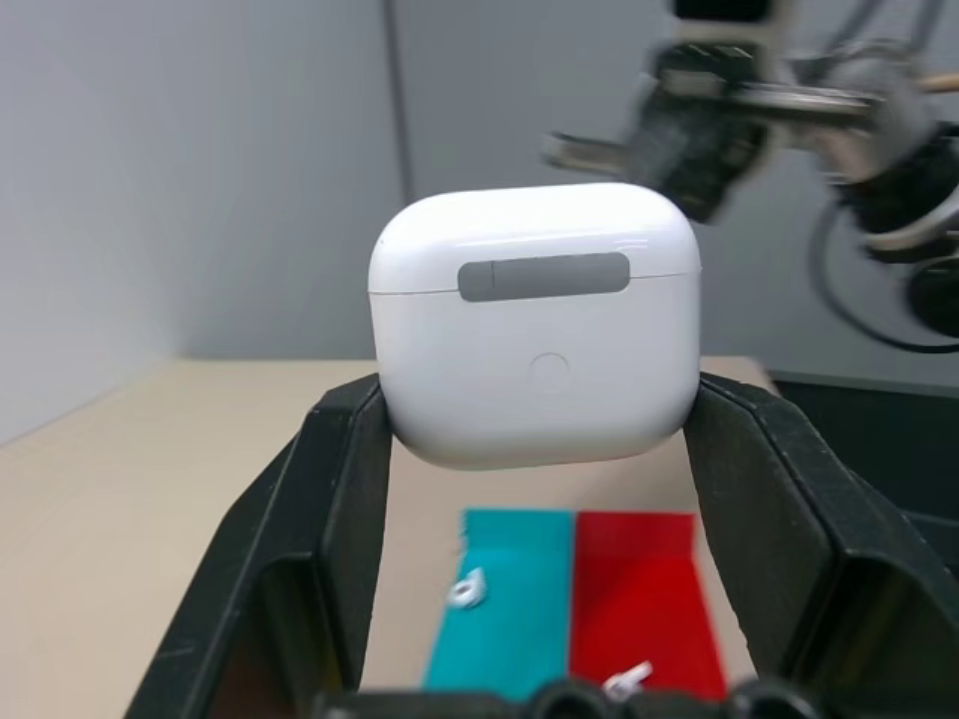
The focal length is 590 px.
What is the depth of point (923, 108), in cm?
29.8
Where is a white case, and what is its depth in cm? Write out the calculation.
Position in the image: (537, 307)
Endpoints: (375, 337), (699, 316)
Apparent size = √((699 − 375)² + (337 − 316)²) = 325 px
Physical size ≈ 4.9 cm
Distance from the camera = focal length × physical size / apparent size = 590 × 4.9 / 325 = 8.9 cm
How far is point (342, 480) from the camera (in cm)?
6.9
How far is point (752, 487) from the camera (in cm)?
7.4
